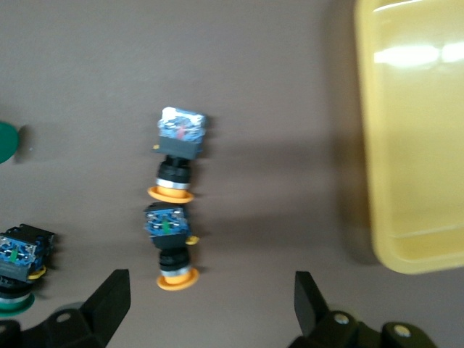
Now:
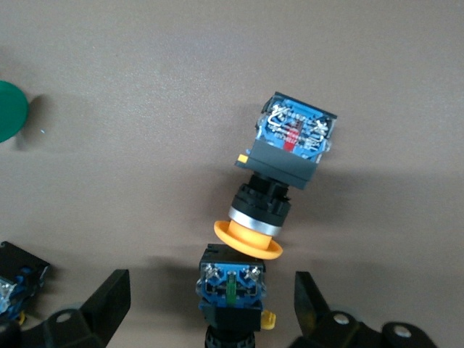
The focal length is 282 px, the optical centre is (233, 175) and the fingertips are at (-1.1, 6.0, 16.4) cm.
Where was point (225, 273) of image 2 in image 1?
[161, 216]
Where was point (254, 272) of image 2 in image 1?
[176, 212]
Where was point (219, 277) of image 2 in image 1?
[157, 219]
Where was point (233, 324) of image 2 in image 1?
[170, 244]
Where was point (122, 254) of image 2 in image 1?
[99, 218]
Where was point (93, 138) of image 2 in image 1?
[65, 148]
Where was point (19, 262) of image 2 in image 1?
[35, 234]
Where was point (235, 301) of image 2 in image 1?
[169, 231]
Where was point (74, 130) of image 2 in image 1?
[51, 144]
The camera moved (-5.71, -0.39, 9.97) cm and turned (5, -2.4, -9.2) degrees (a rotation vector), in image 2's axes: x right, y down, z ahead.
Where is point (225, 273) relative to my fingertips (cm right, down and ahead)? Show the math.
Same point in image 1: (161, 216)
Lens distortion: small
With the camera's turn undone = (161, 216) rotated by (-5, 2.4, 9.2) degrees = (165, 230)
Disparity in x = 165 - 225 = -60 px
Pixels from centre = 165 - 233 = -68 px
Depth = (focal length * move right - pixels from centre * move ahead) / disparity = (282 * (-5.71) - (-68) * 9.97) / (-60) = (-1610.22 - (-677.96)) / (-60) = -932.26 / (-60) = 15.5 cm
Right of the camera = (x - centre x) * depth / focal length = (225 - 233) * 15.5 / 282 = -0.4 cm
Down from the camera = (y - centre y) * depth / focal length = (273 - 175) * 15.5 / 282 = 5.4 cm
From the fingertips = (right, down, depth) - fingertips = (-0.4, 5.4, 15.5) - (-1.1, 6.0, 16.4) = (0.7, -0.6, -0.9) cm
Between the fingers? yes
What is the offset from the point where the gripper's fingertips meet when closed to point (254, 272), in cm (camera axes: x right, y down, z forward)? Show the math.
Same point in image 1: (176, 212)
Lens distortion: small
With the camera's turn undone = (176, 212) rotated by (-5, 2.4, 9.2) degrees = (180, 228)
Disparity in x = 180 - 254 = -74 px
Pixels from centre = 180 - 233 = -53 px
Depth = (focal length * move right - pixels from centre * move ahead) / disparity = (282 * (-5.71) - (-53) * 9.97) / (-74) = (-1610.22 - (-528.41)) / (-74) = -1081.81 / (-74) = 14.6 cm
Right of the camera = (x - centre x) * depth / focal length = (254 - 233) * 14.6 / 282 = 1.1 cm
Down from the camera = (y - centre y) * depth / focal length = (272 - 175) * 14.6 / 282 = 5.0 cm
From the fingertips = (right, down, depth) - fingertips = (1.1, 5.0, 14.6) - (-1.1, 6.0, 16.4) = (2.2, -1.0, -1.8) cm
Between the fingers? maybe
